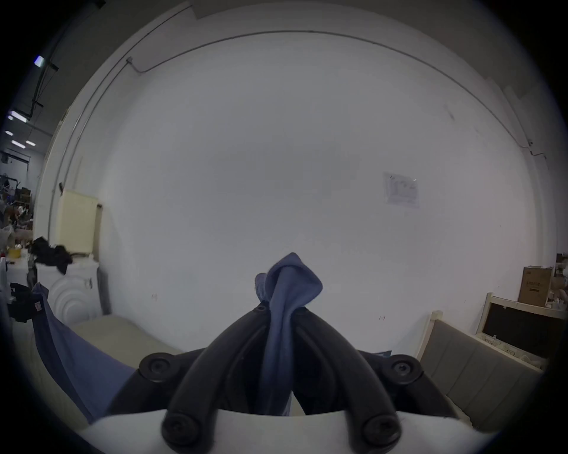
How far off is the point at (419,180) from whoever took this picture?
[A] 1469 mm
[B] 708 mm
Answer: [B] 708 mm
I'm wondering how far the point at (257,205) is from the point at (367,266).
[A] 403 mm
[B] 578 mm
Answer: [B] 578 mm
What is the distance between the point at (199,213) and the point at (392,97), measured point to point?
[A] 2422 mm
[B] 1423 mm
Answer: [B] 1423 mm
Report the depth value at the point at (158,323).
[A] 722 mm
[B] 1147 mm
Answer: [A] 722 mm
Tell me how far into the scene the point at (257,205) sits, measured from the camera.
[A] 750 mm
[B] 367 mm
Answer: [A] 750 mm
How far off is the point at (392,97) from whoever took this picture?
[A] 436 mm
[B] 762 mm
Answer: [B] 762 mm
